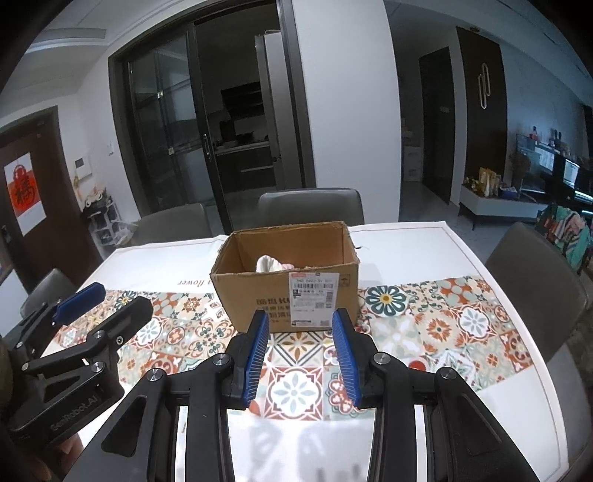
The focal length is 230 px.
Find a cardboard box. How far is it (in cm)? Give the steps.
Location: (318, 248)
Edge pixels: (281, 226), (289, 331)
Size in pixels = √((289 - 281)² + (331 - 226)²) = 105 px
Real size ≈ 20.2 cm
Distance from the camera = focal length · real size / size in pixels = 230 · 20.2 / 105 = 44.2 cm
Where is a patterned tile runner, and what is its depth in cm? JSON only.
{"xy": [433, 325], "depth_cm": 37.1}
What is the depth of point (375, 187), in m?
1.441
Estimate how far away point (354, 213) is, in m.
0.729
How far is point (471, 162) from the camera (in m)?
1.831
